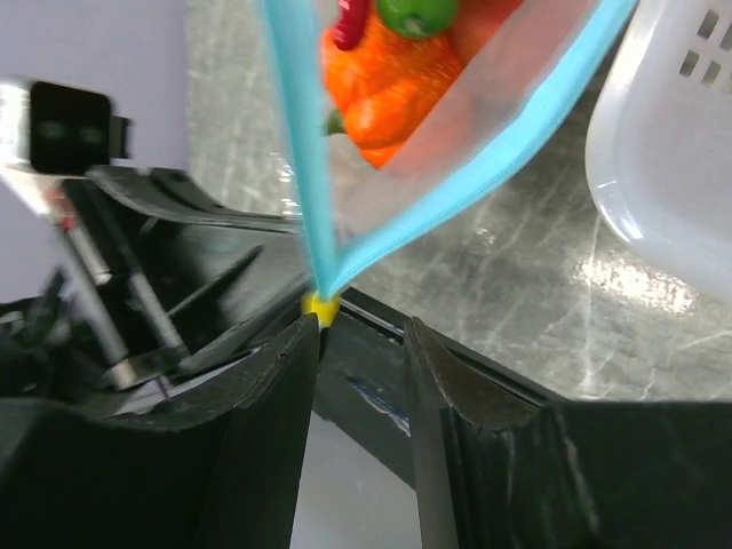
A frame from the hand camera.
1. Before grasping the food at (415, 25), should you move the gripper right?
yes
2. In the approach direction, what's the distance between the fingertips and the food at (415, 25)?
approximately 2.7 in
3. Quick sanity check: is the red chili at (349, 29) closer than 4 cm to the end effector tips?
no
